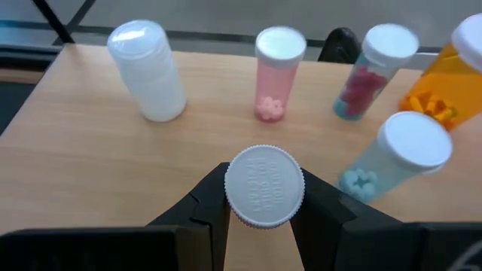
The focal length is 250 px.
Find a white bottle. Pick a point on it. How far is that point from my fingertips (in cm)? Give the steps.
Where the fingertips would meet: pixel (263, 175), depth ~ 10.9 cm
White bottle: pixel (147, 71), depth ~ 13.8 cm
Ahead = object depth - fingertip depth = 13.8 - 10.9 = 2.9 cm
Right of the fingertips ~ -6.3 cm
Down from the fingertips ~ -5.4 cm
Total distance = sqrt(ahead**2 + right**2 + down**2) = sqrt(2.9**2 + (-6.3)**2 + (-5.4)**2) = 8.8 cm
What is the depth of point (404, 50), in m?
0.127
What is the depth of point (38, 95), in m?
0.190
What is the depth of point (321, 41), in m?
1.555
